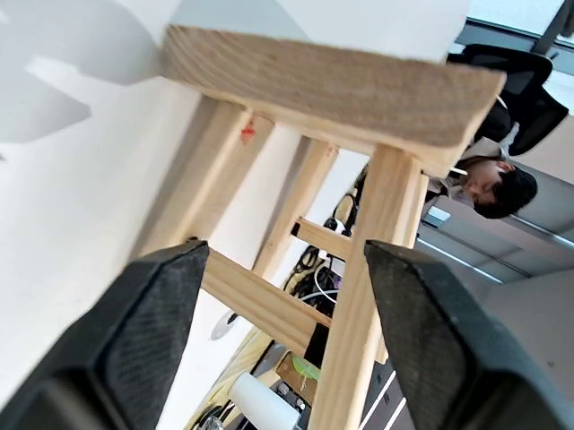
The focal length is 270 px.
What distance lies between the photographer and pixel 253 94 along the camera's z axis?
118 mm

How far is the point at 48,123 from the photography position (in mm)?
112

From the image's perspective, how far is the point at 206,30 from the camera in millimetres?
123

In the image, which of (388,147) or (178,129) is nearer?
(388,147)

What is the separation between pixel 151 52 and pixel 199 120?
44mm

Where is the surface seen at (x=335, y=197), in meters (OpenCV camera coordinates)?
(0.091, -0.063, 0.503)

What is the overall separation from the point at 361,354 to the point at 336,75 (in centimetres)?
11.9

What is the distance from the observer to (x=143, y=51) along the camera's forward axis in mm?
126

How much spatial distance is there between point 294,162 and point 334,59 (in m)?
0.197

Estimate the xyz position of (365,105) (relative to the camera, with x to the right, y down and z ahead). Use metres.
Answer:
(0.029, -0.046, 0.100)

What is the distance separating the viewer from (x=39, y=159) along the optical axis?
11.6cm

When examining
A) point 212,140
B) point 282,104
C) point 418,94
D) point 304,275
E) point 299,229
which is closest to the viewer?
point 418,94

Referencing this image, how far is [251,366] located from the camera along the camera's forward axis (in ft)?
2.403

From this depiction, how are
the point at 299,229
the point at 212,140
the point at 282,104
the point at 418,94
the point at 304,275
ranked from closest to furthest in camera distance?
the point at 418,94 → the point at 282,104 → the point at 212,140 → the point at 299,229 → the point at 304,275

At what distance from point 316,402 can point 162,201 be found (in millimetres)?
149

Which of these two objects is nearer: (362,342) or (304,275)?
(362,342)

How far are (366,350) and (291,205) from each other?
0.219 m

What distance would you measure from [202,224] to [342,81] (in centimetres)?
11.6

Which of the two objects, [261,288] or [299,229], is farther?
[299,229]

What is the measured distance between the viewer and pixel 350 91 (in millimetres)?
101

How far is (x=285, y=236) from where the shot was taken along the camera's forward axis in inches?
13.42

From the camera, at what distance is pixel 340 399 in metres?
0.132

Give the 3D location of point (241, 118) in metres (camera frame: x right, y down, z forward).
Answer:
(-0.025, -0.062, 0.149)
